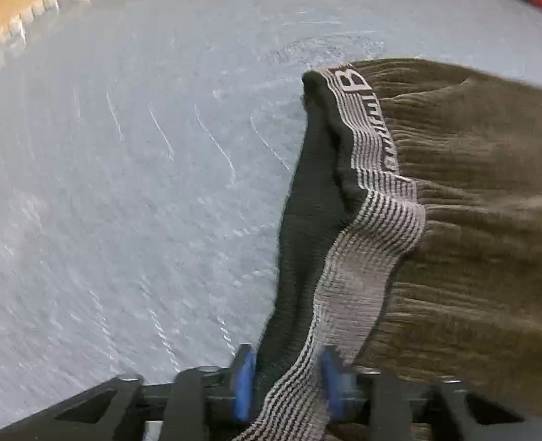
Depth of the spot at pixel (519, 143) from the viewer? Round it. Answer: About 10 in from the camera.
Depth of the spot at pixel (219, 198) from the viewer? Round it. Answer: About 11 in from the camera.
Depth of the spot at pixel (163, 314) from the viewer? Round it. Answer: About 9 in from the camera.
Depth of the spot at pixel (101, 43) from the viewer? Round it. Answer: About 17 in from the camera.
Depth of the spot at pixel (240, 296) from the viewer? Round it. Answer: About 9 in from the camera.
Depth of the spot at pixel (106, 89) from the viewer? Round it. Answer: About 15 in from the camera.
